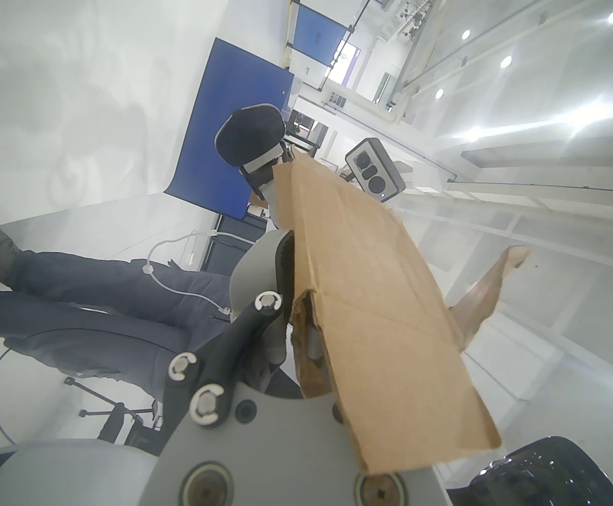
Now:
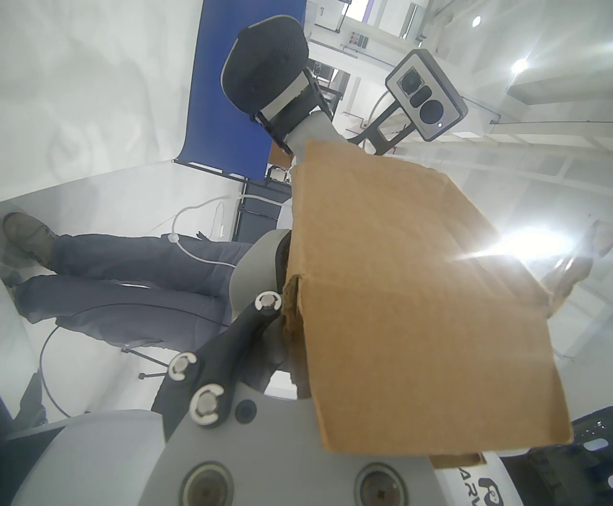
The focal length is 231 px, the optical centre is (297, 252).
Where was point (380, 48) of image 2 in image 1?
[356, 109]
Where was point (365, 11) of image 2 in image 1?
[344, 75]
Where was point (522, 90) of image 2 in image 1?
[475, 155]
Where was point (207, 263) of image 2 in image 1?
[175, 293]
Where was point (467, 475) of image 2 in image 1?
hidden
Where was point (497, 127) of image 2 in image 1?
[453, 185]
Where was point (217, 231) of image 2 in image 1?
[187, 258]
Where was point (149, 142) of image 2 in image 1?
[143, 178]
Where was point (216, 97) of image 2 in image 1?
[208, 143]
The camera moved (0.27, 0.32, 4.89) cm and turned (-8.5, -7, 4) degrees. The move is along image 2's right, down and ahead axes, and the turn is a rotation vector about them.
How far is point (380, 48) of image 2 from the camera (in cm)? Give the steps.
In image 1: (356, 109)
Lens distortion: too large to triangulate
Depth by eye ≈ 489.5 cm
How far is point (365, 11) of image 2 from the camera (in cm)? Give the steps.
In image 1: (344, 75)
Lens distortion: too large to triangulate
Depth by eye ≈ 480.3 cm
